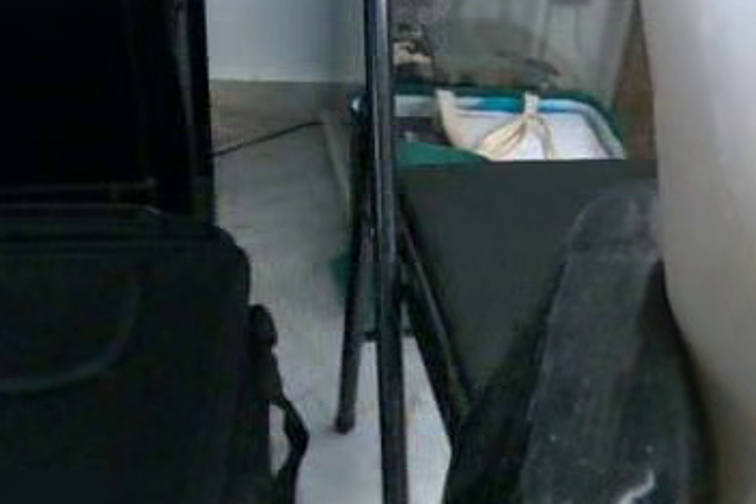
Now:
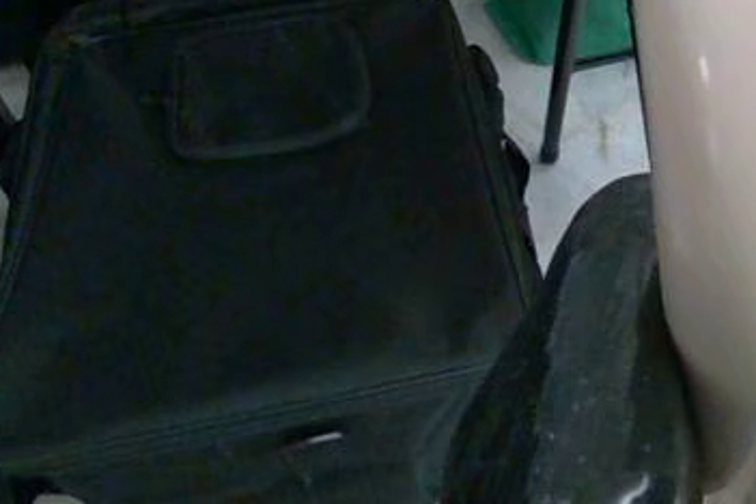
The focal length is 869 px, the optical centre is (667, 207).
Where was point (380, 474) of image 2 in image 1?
out of view
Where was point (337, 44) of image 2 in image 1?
[114, 286]
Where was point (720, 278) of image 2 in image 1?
moved
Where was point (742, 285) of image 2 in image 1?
moved
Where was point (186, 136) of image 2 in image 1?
out of view
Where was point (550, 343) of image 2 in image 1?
on the gripper
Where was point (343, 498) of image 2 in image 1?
out of view
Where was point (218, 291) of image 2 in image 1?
out of view
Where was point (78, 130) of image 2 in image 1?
out of view
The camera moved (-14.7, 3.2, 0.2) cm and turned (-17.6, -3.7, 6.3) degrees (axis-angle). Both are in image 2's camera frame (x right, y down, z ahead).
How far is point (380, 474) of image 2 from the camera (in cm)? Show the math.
Match in image 1: out of view, so can't triangulate
Depth by eye ~ 67.0 cm
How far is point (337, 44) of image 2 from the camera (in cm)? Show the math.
Match in image 1: (114, 286)
Lens distortion: small
Without the rotation = (114, 286) rotated by (17.6, 3.7, -6.3) degrees = (182, 75)
Disparity in x = 182 - 337 = -155 px
Pixels from centre = 182 - 667 = -485 px
Depth = (focal length * move right - pixels from centre * move ahead) / disparity = (869 * (-14.7) - (-485) * 0.2) / (-155) = (-12774.3 - (-97)) / (-155) = -12677.3 / (-155) = 81.8 cm
